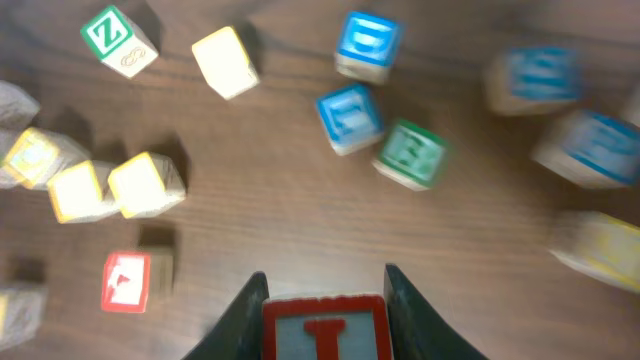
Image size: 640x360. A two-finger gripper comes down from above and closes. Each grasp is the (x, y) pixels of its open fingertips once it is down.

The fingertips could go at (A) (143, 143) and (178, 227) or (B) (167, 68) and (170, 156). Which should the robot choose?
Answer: A

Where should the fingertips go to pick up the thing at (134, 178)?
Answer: [[154, 141], [159, 232]]

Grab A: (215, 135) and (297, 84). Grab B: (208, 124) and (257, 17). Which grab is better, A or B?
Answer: B

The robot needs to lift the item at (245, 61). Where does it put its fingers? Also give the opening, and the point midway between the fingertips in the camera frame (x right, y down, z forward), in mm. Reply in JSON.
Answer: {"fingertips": [[199, 86], [266, 52]], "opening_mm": 53, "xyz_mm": [-60, -78, 231]}

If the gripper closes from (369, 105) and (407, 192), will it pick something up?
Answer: No

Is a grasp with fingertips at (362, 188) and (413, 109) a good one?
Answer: Yes

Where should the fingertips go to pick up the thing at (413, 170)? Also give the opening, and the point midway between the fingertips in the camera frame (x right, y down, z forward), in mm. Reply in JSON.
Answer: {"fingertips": [[396, 105], [414, 213]], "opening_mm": 73, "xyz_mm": [59, -13, 214]}

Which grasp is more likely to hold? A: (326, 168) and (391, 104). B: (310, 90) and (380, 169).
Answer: A

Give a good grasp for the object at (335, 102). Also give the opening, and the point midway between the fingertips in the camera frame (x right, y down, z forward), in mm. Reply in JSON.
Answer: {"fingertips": [[298, 137], [397, 104]], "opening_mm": 71, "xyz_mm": [21, -39, 220]}

